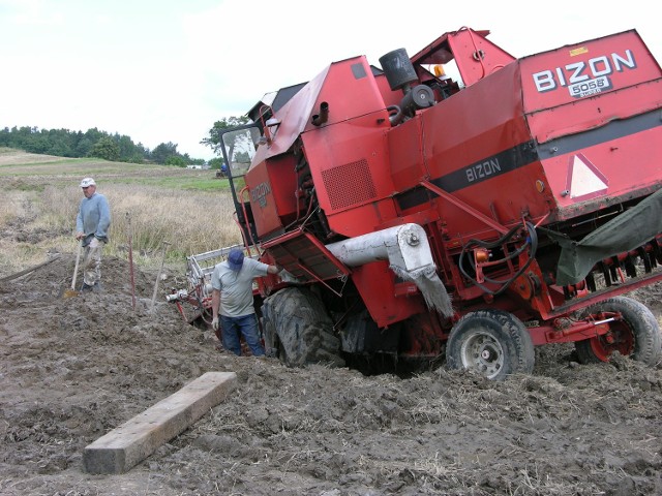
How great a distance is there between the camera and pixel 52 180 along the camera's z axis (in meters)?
39.4

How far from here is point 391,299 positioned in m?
6.90

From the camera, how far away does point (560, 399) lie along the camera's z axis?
200 inches

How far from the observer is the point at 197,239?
1839 centimetres

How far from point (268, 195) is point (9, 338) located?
132 inches

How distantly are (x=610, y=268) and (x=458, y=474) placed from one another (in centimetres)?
326

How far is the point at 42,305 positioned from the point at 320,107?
5808mm

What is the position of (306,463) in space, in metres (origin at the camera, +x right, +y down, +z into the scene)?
(-0.14, 1.21, 4.11)

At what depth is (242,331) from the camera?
29.9 ft

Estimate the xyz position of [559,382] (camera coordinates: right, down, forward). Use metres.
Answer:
(1.75, 1.04, 5.64)

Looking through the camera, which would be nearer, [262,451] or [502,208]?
[262,451]

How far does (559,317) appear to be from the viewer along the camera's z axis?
19.5ft

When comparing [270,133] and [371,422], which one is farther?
[270,133]

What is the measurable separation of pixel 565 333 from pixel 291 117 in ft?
11.8

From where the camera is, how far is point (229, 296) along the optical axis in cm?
892

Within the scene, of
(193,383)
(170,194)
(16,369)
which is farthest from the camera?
(170,194)

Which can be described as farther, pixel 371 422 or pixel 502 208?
pixel 502 208

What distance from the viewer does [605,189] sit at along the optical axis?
18.1 feet

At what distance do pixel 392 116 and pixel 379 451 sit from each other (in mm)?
3972

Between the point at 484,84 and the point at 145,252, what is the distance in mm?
13468

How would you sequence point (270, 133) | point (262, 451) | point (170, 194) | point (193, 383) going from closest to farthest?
point (262, 451)
point (193, 383)
point (270, 133)
point (170, 194)

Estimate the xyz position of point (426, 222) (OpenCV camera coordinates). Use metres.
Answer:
(0.84, -0.22, 6.47)

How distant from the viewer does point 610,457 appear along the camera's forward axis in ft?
12.7
